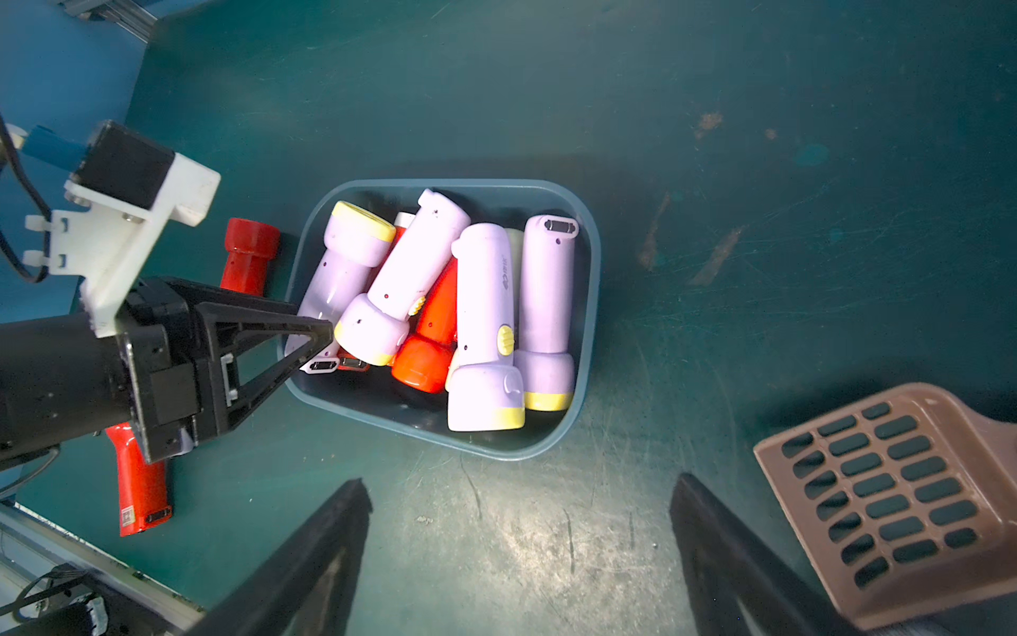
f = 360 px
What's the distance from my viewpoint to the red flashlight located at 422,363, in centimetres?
25.6 centimetres
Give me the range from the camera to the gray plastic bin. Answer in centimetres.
27.4 centimetres
